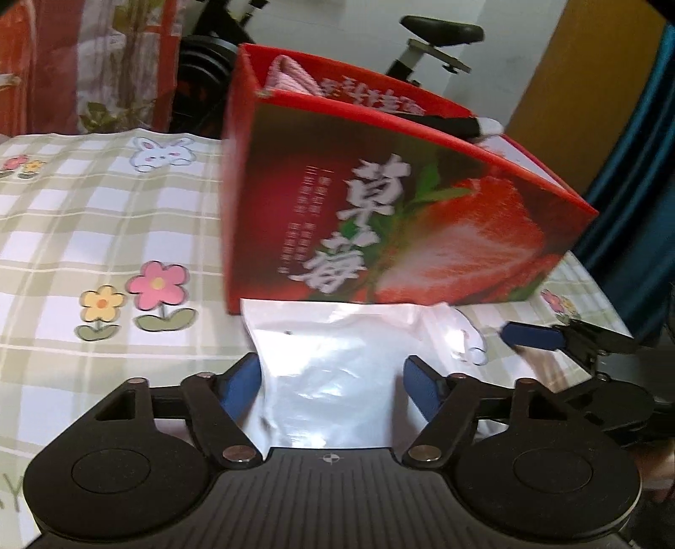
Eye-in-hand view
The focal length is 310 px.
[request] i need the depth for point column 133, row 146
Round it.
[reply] 28 centimetres
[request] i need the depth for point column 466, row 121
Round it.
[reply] 25 centimetres
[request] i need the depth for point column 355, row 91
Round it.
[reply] 30 centimetres
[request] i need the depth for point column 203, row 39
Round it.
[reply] 66 centimetres
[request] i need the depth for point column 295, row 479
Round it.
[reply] 5 centimetres
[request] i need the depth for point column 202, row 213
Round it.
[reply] 24 centimetres
